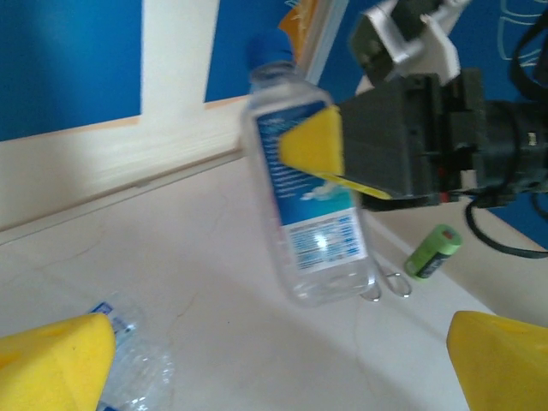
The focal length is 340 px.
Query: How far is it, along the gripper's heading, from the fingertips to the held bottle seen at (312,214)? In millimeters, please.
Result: 97 millimeters forward.
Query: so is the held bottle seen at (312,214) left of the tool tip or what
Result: no
